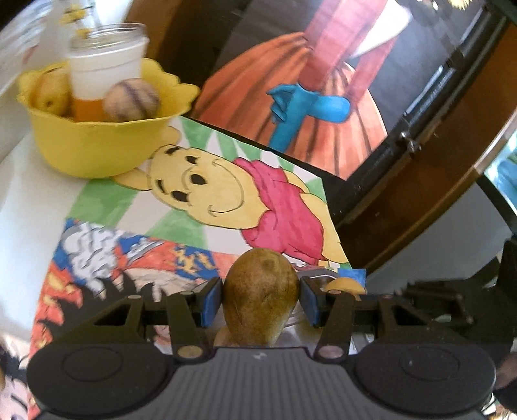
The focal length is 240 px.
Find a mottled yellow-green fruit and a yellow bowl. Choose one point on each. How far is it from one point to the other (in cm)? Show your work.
Mottled yellow-green fruit: at (261, 288), depth ≈ 13.1 cm
Yellow bowl: at (79, 149), depth ≈ 16.1 cm
Difference across the image ≈ 19.1 cm
Depth difference = 16.1 - 13.1 = 3.0 cm
Total distance = √(difference across the image² + depth difference²) = √(19.1² + 3.0²) = 19.3 cm
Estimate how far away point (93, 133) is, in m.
0.150
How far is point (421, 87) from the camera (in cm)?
56.0
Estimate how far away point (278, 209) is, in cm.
35.8
